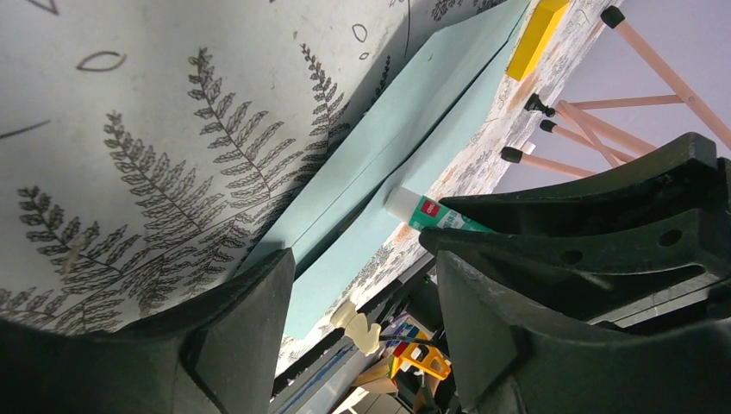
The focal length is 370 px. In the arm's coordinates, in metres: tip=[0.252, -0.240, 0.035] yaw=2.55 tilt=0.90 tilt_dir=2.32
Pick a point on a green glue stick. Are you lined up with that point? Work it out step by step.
Green glue stick: at (412, 207)
Spot straight below the gripper: (317, 223)
Gap right in the image ≈ 0.051 m
Gap up in the image ≈ -0.037 m, after correcting for the viewing angle (in raw pixels, the point is above the landing spot)
Image right, in the arm's axes = (cos(yaw), sin(yaw)) = (cos(2.55), sin(2.55)) = (-0.830, 0.558)
Image up, in the arm's axes = (-sin(yaw), cos(yaw)) = (-0.558, -0.830)
Move = gap right × image right + gap up × image up = 0.051 × (-0.830, 0.558) + (-0.037) × (-0.558, -0.830) = (-0.022, 0.059) m
Goal = tip + move = (0.252, -0.240) + (-0.022, 0.059) = (0.230, -0.181) m
Distance to move = √((-0.022)² + 0.059²) = 0.063 m
Lined up (within 0.02 m)? 0.063 ≥ 0.02, so no
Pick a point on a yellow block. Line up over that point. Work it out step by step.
Yellow block: at (524, 58)
Spot straight below the gripper: (317, 223)
Gap right in the image ≈ 0.189 m
Gap up in the image ≈ -0.027 m, after correcting for the viewing angle (in raw pixels, the point is above the landing spot)
Image right, in the arm's axes = (cos(yaw), sin(yaw)) = (cos(2.55), sin(2.55)) = (-0.830, 0.558)
Image up, in the arm's axes = (-sin(yaw), cos(yaw)) = (-0.558, -0.830)
Move = gap right × image right + gap up × image up = 0.189 × (-0.830, 0.558) + (-0.027) × (-0.558, -0.830) = (-0.142, 0.128) m
Goal = tip + move = (0.252, -0.240) + (-0.142, 0.128) = (0.110, -0.112) m
Distance to move = √((-0.142)² + 0.128²) = 0.191 m
Lined up before the move (within 0.02 m)? 0.191 ≥ 0.02, so no
